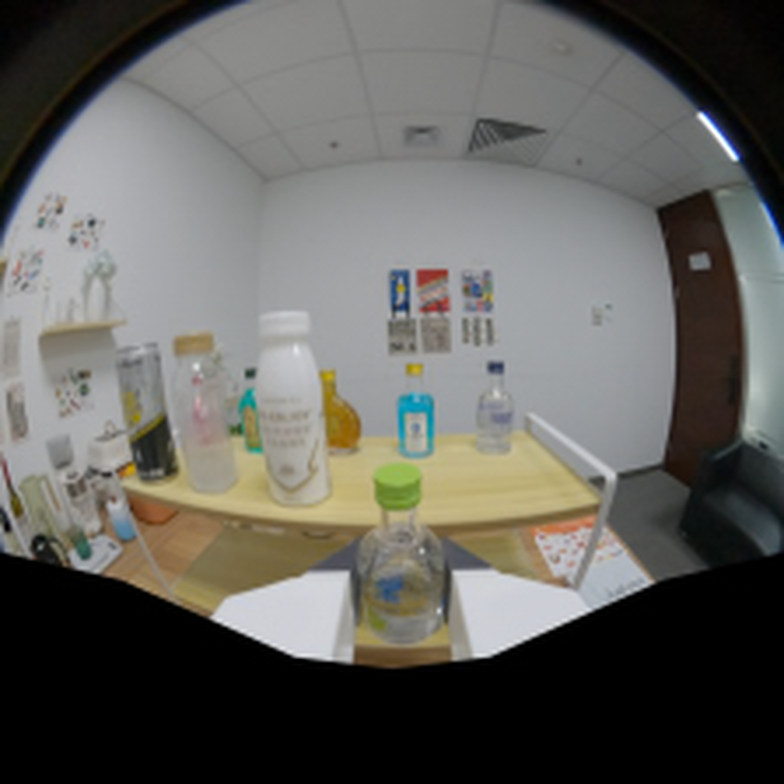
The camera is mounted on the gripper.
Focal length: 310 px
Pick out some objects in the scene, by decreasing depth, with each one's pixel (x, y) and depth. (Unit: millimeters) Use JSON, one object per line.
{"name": "colorful poster", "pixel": [400, 330], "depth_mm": 1987}
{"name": "colorful poster", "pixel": [435, 330], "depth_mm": 1973}
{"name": "colorful poster", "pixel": [400, 278], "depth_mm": 1925}
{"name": "colorful poster", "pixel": [432, 285], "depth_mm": 1919}
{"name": "colorful poster", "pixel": [477, 285], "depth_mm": 1898}
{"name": "teal bottle", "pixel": [246, 407], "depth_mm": 327}
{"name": "amber glass bottle", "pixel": [341, 421], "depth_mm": 325}
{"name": "blue liquid bottle", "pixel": [414, 407], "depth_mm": 307}
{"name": "clear bottle with blue cap", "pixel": [495, 414], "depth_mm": 301}
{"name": "black can", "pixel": [148, 432], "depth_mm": 226}
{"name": "clear bottle with tan cap", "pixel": [197, 386], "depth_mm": 218}
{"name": "white bottle", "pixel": [288, 386], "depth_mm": 204}

